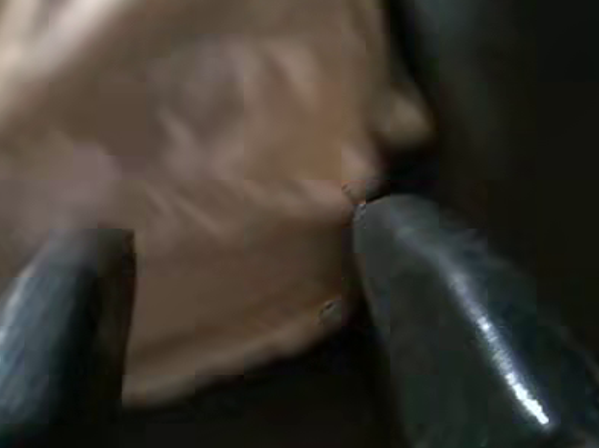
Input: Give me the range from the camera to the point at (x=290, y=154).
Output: 22.2 cm
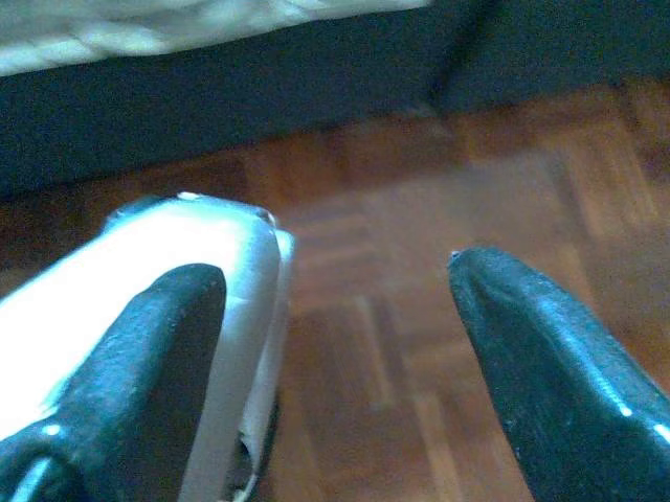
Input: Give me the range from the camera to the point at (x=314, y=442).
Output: 47.8 cm
